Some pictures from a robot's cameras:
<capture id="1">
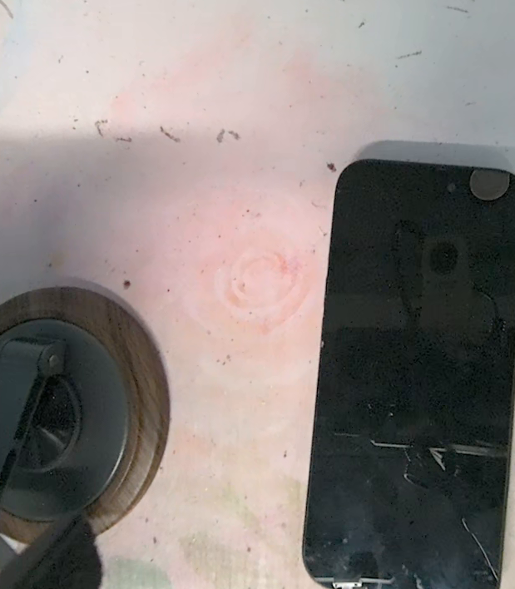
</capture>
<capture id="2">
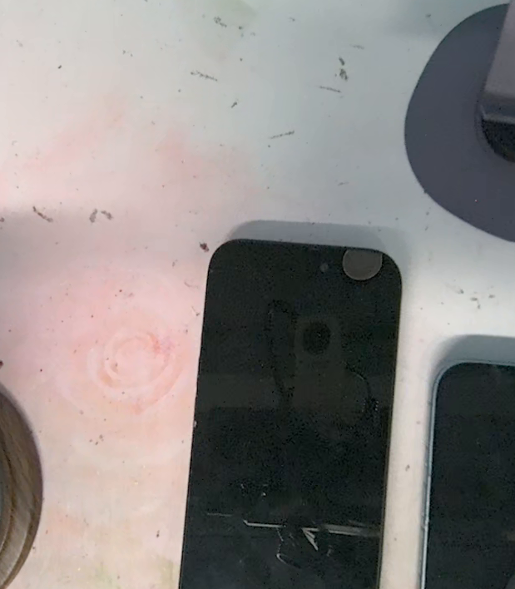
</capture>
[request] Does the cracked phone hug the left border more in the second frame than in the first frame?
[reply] yes
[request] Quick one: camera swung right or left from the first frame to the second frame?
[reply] right
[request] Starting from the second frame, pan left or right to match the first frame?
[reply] left
